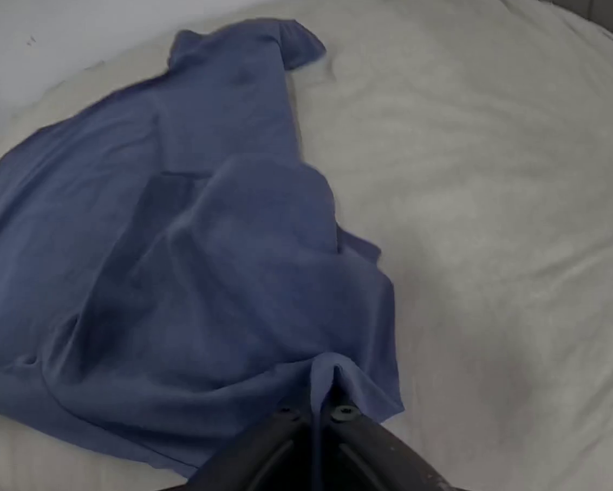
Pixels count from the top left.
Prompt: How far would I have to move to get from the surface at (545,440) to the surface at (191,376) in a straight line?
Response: 16.2 cm

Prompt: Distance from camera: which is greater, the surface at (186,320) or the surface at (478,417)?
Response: The surface at (186,320)

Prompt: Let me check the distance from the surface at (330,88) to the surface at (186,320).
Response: 22.6 cm

